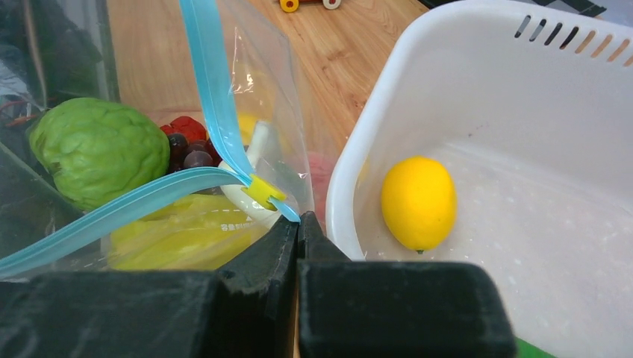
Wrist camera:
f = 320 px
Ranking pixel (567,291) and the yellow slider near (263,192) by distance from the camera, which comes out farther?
pixel (567,291)
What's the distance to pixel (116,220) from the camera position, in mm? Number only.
133
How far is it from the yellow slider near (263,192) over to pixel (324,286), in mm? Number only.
93
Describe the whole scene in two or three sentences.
On a wood-grain surface, an open transparent bag with a light blue zip holds a green, leafy-looking round item, dark grape-like balls and other red, yellow and white things. To its right is a white plastic bin with slots near its rim and a yellow lemon-like item inside. Black gripper fingers reach in from the bottom of the view, at the bag's zip.
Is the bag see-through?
Yes, it's clear plastic.
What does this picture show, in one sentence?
A black gripper is holding the edge of a clear zip bag filled with colourful produce-like items, beside a white plastic bin on a wooden surface.
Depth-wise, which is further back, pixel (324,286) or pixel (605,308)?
pixel (605,308)
